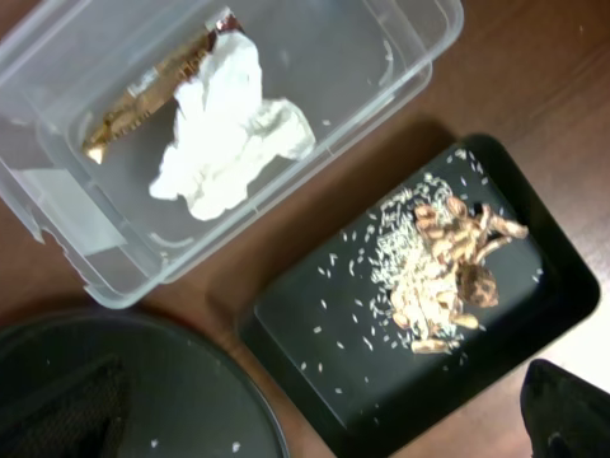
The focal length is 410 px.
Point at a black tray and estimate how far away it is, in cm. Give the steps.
Location: (404, 388)
Opposite edges: (288, 396), (547, 211)
Size in the image = √((547 - 288)² + (396 - 211)²) = 318 px
Real size ≈ 28.7 cm
Depth = focal length · real size / size in the image = 410 · 28.7 / 318 = 37.0 cm
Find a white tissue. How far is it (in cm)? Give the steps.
Location: (238, 129)
Opposite edges: (179, 87), (249, 184)
Size in the image = √((249 - 179)² + (184 - 87)²) = 120 px
Real size ≈ 9.2 cm
Depth = focal length · real size / size in the image = 410 · 9.2 / 120 = 31.4 cm
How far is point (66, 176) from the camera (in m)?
0.35
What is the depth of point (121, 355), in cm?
39.4
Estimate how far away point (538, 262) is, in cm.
37.5
